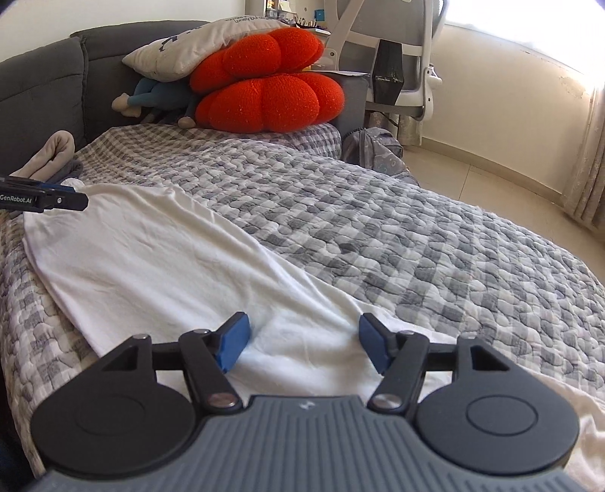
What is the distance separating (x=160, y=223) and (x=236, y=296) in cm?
13.3

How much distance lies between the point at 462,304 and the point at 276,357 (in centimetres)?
14.1

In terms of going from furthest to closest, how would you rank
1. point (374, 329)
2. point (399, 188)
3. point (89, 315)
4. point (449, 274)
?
point (399, 188) > point (449, 274) > point (89, 315) > point (374, 329)

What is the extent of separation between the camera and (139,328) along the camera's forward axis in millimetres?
152

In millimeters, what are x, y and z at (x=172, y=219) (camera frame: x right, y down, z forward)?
(-130, -31, 256)

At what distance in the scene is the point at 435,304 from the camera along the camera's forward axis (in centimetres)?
18.5

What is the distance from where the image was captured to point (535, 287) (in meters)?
0.201

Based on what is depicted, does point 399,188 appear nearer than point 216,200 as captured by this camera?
No

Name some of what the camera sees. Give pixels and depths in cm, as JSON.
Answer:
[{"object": "red cushion", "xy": [265, 95], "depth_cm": 50.3}]

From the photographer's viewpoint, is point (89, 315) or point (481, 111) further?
point (481, 111)

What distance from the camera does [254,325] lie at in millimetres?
159

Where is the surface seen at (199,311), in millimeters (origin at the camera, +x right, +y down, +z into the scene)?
(-66, 38, 165)

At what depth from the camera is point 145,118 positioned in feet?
2.227

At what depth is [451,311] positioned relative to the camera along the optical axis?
0.180 m

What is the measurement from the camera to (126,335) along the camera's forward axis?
14.6 centimetres

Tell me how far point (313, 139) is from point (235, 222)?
0.466 meters

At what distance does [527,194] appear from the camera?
1.504 m

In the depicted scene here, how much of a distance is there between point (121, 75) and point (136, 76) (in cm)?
5.3
